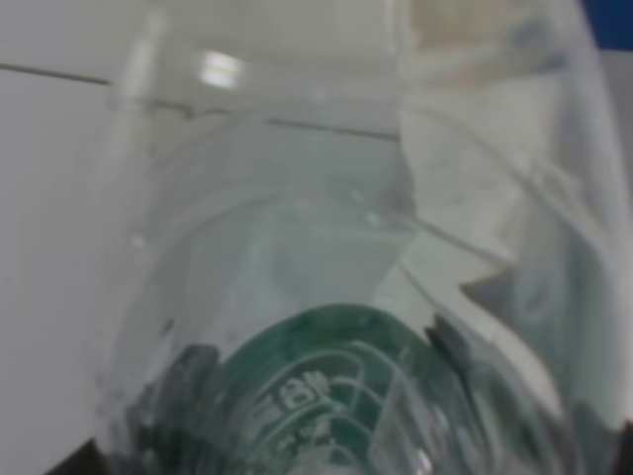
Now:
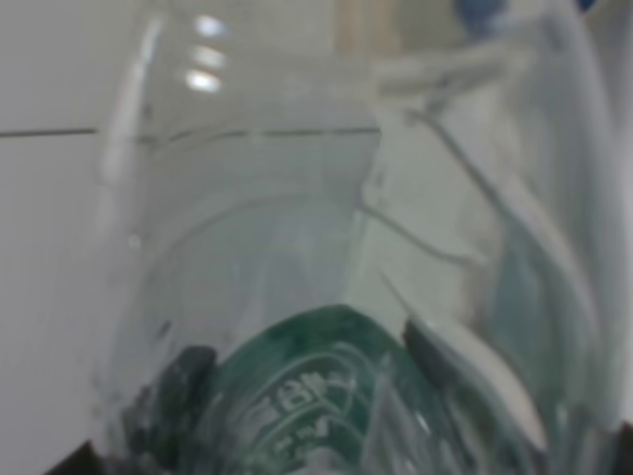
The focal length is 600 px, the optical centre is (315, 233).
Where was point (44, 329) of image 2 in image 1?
[15, 280]
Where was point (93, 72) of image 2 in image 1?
[120, 21]
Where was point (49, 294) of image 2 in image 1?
[29, 244]
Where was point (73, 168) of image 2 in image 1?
[79, 117]
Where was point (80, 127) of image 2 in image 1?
[95, 75]
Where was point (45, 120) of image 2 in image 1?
[59, 60]
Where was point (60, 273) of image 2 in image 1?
[45, 224]
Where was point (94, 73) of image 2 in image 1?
[121, 22]
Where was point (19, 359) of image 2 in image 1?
out of view
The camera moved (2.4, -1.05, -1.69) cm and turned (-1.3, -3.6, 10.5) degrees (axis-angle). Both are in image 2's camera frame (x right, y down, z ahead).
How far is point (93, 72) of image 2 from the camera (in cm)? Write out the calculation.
In image 1: (120, 21)
Lens distortion: small
Corrected for the turn = (120, 21) rotated by (1.3, 3.6, -10.5) degrees = (124, 45)
Parallax in x = 124 − 93 = 31 px
Pixels from centre = 124 − 315 = -191 px
Depth = (focal length × move right − pixels from centre × move ahead) / parallax = (600 × 2.4 − (-191) × (-1.69)) / 31 = (1440 − 322.79) / 31 = 1117.21 / 31 = 36.0 cm
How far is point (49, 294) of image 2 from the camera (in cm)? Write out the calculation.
In image 1: (29, 244)
Lens distortion: small
Corrected for the turn = (29, 244) rotated by (1.3, 3.6, -10.5) degrees = (79, 277)
Parallax in x = 79 − 49 = 30 px
Pixels from centre = 79 − 315 = -236 px
Depth = (focal length × move right − pixels from centre × move ahead) / parallax = (600 × 2.4 − (-236) × (-1.69)) / 30 = (1440 − 398.84) / 30 = 1041.16 / 30 = 34.7 cm
